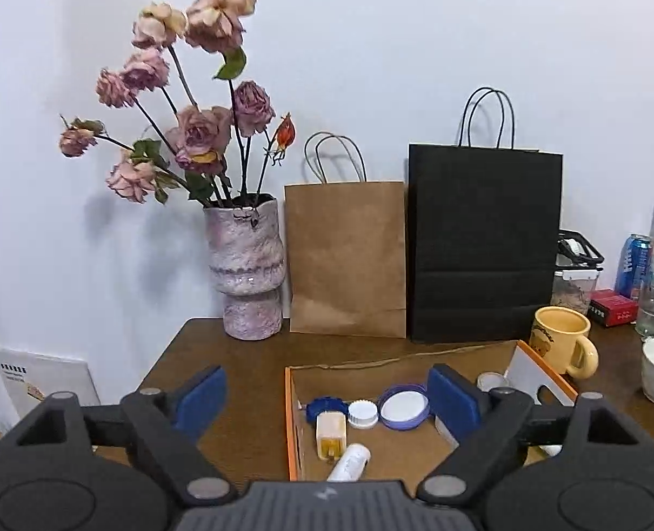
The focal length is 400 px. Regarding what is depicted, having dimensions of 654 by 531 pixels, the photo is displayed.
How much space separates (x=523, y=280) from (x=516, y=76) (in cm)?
36.9

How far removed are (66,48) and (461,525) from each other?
0.966m

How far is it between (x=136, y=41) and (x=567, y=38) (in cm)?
74.1

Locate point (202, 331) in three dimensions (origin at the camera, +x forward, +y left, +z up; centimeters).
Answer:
(73.1, 23.5, -12.4)

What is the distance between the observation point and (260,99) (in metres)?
0.493

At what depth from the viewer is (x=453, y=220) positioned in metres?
0.609

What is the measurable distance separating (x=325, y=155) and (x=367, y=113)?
0.106 m

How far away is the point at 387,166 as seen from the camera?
0.694 m

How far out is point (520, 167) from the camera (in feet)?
1.877

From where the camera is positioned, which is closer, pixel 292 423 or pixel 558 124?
pixel 292 423

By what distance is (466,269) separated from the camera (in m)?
0.629

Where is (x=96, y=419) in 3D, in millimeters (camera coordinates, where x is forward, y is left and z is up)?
(84, 58, -38)

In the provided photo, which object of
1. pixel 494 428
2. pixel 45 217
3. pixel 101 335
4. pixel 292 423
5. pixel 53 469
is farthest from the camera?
pixel 101 335

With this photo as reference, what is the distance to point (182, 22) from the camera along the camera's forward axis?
465 millimetres

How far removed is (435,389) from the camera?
0.430 feet

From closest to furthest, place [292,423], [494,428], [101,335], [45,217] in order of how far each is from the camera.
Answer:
[494,428] → [292,423] → [45,217] → [101,335]

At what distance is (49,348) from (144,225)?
504mm

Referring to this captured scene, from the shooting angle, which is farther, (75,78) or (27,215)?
(27,215)

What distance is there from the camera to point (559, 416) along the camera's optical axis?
85 mm

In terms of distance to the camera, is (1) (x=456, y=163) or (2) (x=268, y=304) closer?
(1) (x=456, y=163)

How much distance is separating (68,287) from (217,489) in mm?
965

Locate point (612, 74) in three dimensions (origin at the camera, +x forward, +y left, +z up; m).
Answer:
(0.590, -0.569, 0.386)

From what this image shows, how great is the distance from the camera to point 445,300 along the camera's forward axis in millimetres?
647
